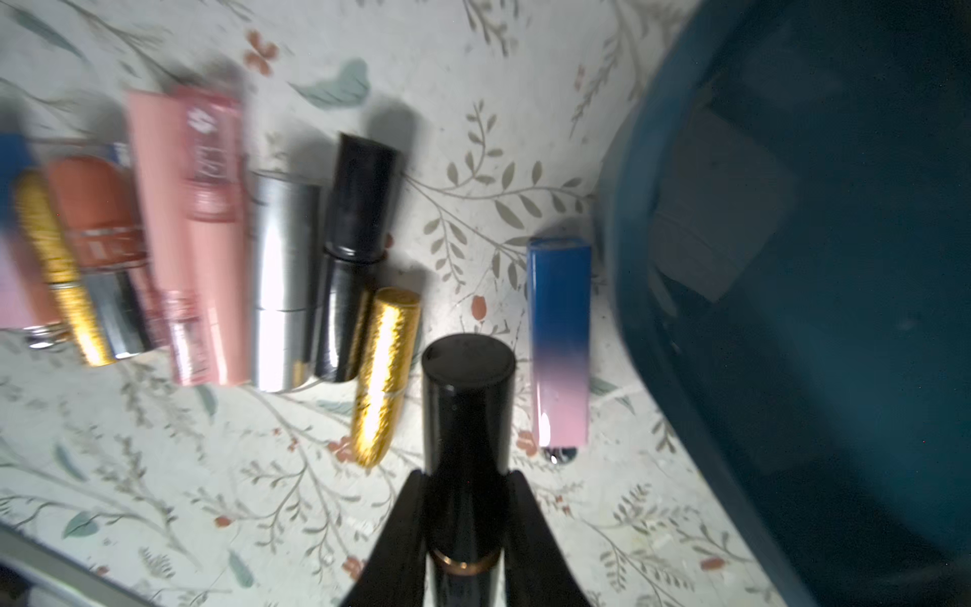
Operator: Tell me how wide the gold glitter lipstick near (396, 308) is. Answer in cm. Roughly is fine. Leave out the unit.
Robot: 2
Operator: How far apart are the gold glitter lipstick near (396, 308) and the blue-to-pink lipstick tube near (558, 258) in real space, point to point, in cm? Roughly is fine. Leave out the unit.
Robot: 6
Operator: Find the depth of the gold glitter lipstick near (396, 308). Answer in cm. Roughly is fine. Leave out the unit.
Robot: 12
